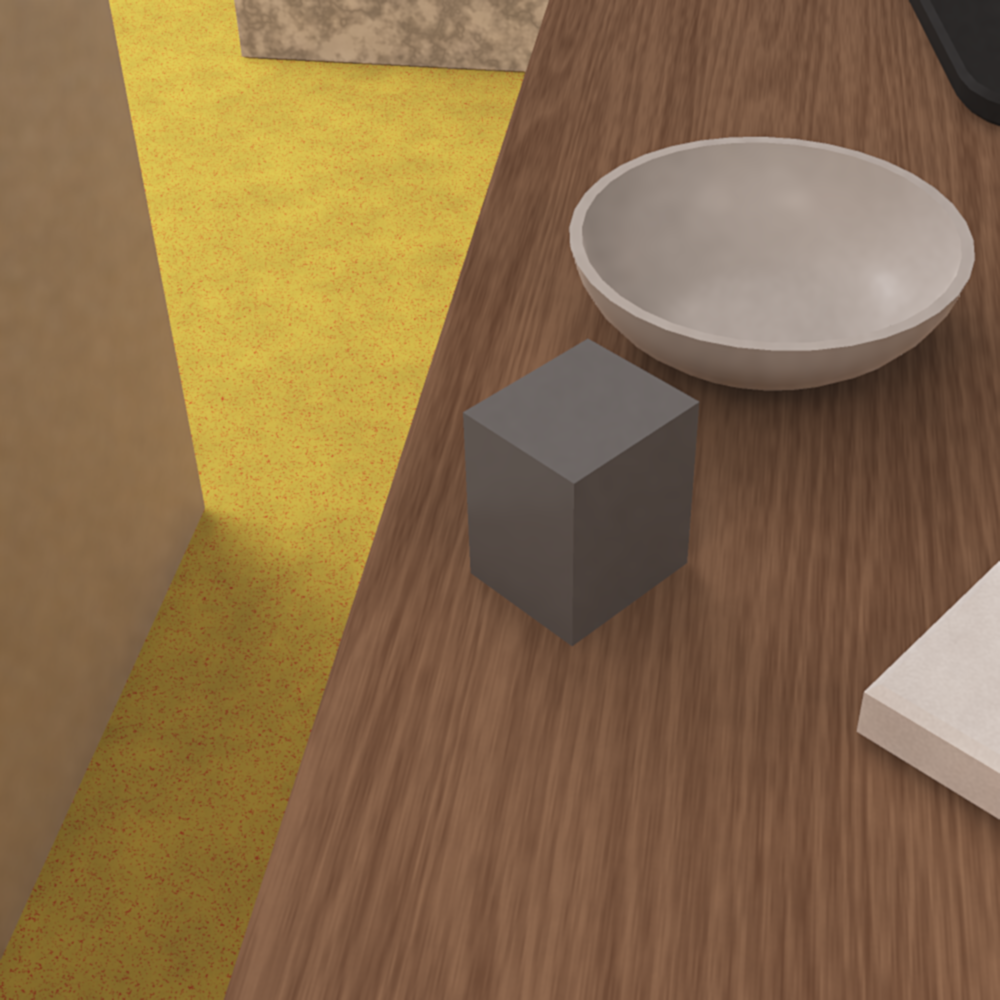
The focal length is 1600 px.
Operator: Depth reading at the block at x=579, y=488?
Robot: The block at x=579, y=488 sits about 29.8cm away.
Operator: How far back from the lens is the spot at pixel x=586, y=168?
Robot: Around 46.9cm.
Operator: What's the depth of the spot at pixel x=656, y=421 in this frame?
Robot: It's about 30.9cm away.
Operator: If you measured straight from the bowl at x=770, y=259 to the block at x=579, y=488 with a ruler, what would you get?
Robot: Straight line: 15.0cm.
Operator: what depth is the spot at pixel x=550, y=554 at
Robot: 31.3cm or so.
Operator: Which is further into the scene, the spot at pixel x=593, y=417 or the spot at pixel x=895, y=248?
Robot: The spot at pixel x=895, y=248 is further.
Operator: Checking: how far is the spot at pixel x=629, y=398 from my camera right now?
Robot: Roughly 31.5cm.
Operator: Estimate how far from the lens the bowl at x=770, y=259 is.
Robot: Estimated at 42.2cm.
